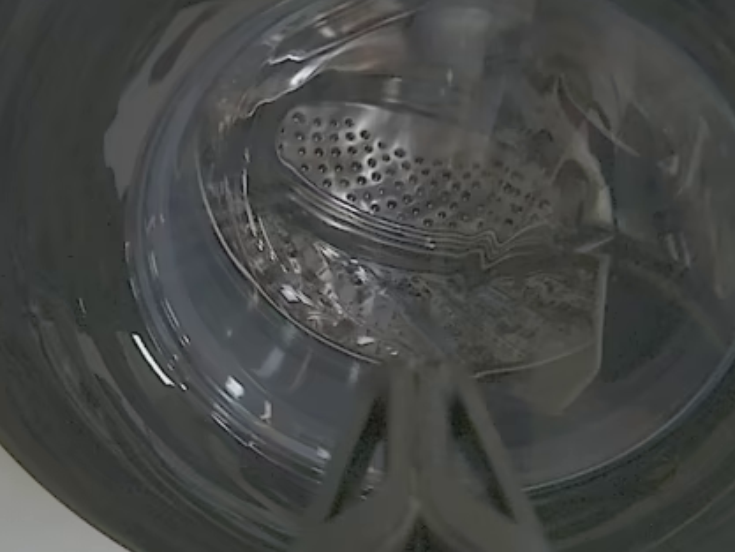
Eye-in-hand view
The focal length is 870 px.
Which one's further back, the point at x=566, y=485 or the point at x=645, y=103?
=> I'd go with the point at x=566, y=485.
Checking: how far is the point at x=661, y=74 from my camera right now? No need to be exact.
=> That's 14 in.
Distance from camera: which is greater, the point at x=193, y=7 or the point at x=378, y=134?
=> The point at x=378, y=134 is further.
